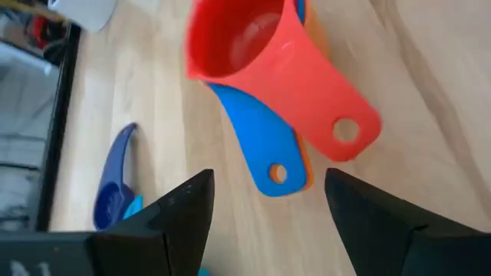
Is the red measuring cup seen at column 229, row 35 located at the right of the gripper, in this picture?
no
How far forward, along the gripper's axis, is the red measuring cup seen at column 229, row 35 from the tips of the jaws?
8.6 cm
